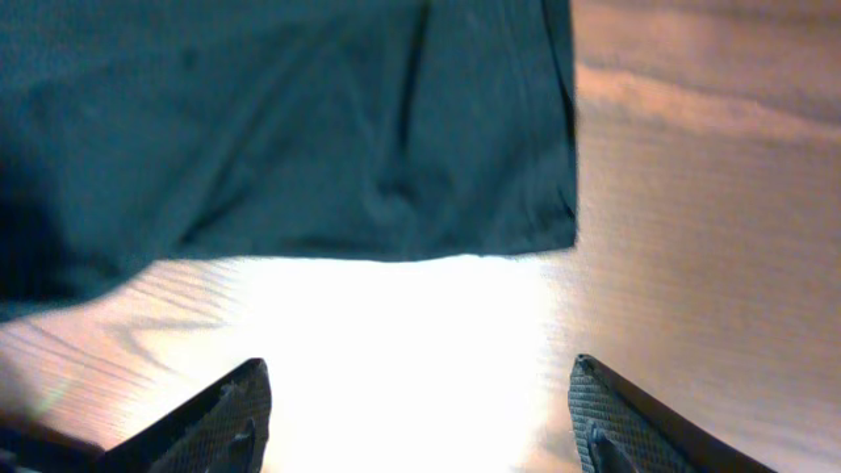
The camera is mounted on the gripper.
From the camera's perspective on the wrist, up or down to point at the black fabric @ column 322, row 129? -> up
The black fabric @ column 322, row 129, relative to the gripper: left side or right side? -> left
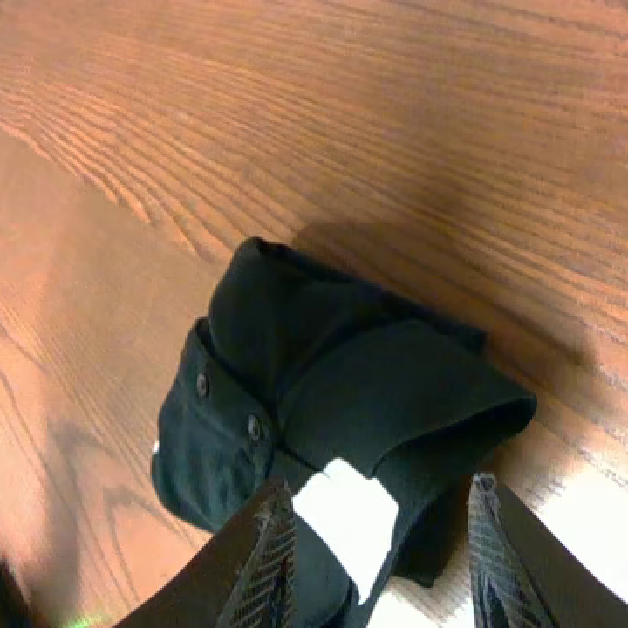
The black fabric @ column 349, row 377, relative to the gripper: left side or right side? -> left
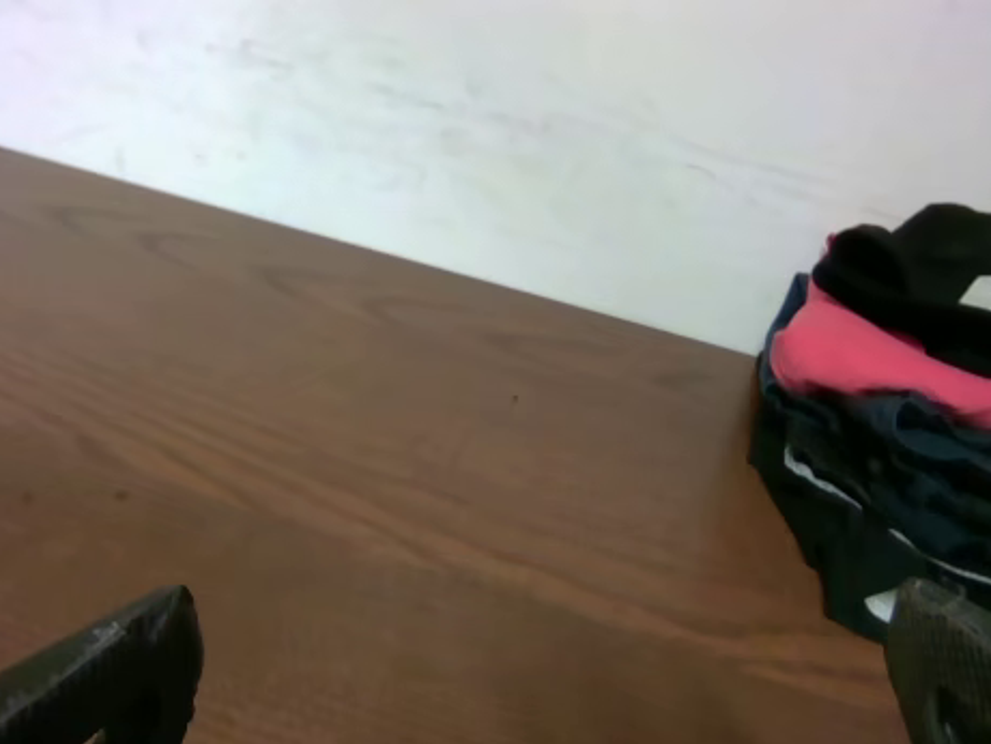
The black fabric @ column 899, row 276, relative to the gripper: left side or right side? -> right
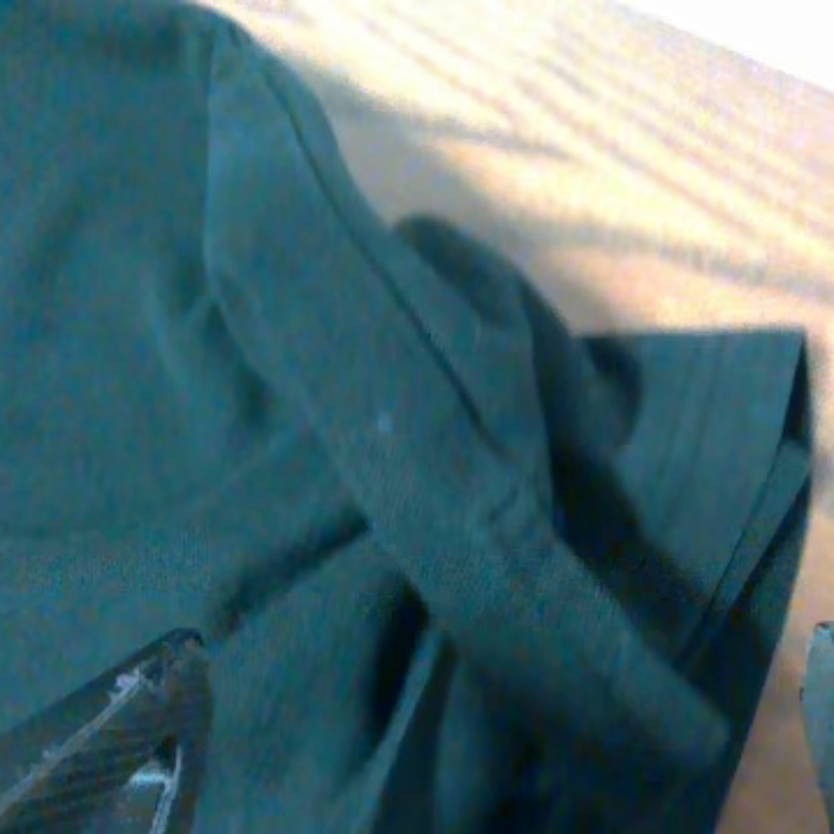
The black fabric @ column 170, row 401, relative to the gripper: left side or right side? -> left
